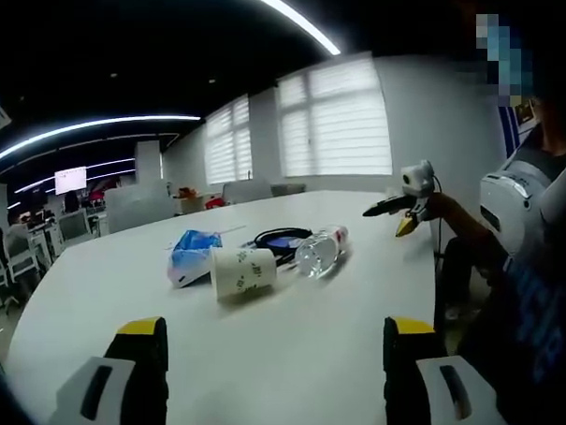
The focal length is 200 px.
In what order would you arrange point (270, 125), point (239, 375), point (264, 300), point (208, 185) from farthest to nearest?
point (208, 185) > point (270, 125) > point (264, 300) > point (239, 375)

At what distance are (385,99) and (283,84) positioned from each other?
164.7 cm

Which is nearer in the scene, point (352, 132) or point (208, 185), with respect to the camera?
point (352, 132)

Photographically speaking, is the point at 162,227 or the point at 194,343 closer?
the point at 194,343

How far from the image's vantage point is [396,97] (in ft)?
5.861

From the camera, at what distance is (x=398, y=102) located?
5.867ft

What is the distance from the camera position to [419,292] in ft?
0.687

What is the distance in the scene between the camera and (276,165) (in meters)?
3.098

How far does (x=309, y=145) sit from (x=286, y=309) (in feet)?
9.000

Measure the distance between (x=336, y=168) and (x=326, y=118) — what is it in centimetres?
71.6

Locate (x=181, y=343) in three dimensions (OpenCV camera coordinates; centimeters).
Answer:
(-10.8, 13.5, 15.6)

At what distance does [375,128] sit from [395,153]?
0.390 meters

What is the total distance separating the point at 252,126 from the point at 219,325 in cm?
354.3

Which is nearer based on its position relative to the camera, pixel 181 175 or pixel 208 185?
pixel 208 185

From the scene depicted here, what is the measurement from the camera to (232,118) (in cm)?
359.8

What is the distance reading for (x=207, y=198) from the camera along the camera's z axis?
3317 mm

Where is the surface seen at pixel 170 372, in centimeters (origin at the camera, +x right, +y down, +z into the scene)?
(-10.4, 14.2, 11.4)

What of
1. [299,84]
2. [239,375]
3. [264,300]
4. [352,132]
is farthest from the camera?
[299,84]

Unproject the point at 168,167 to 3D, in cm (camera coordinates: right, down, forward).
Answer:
(-391.4, -163.6, 593.6)

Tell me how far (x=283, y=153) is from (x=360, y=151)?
121.1cm

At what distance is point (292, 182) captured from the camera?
2.978 m

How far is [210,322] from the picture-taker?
0.640 ft

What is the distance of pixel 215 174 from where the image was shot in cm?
418.7
